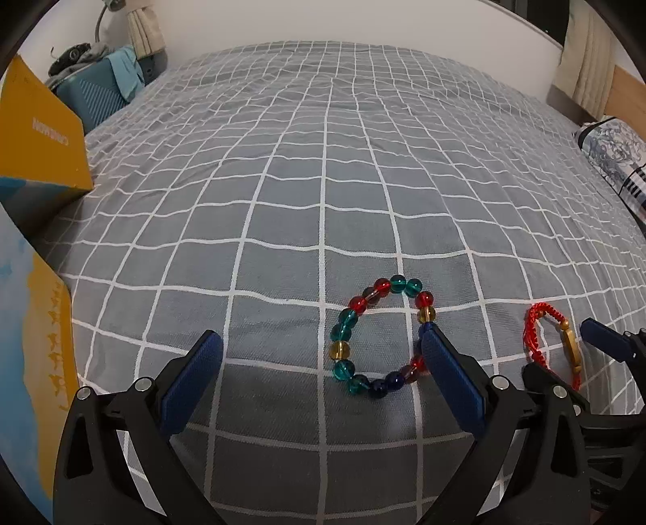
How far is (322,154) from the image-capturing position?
0.223m

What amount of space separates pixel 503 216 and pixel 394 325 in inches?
6.22

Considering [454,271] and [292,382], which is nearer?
[292,382]

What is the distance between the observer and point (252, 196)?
0.575 ft

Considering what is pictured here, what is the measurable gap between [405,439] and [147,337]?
0.141 m

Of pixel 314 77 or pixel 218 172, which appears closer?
pixel 218 172

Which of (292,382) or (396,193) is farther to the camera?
(396,193)

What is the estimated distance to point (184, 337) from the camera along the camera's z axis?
0.109 meters

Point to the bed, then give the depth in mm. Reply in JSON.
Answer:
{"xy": [323, 170], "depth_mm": 202}

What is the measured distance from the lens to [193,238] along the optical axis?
5.94 inches

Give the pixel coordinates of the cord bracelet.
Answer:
[533, 343]

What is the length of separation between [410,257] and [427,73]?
70.7cm

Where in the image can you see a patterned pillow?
(614, 150)

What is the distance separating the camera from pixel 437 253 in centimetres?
14.9

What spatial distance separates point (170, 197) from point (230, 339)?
15.1cm

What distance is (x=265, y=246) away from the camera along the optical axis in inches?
5.77

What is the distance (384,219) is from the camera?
166 millimetres

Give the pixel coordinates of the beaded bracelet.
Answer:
[355,335]

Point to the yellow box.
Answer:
(40, 129)

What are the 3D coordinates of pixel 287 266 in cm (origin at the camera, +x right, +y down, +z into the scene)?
(-1.9, 0.0, 14.0)

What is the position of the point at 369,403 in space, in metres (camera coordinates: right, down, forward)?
(0.022, 0.063, 0.100)

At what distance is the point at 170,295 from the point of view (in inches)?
4.88
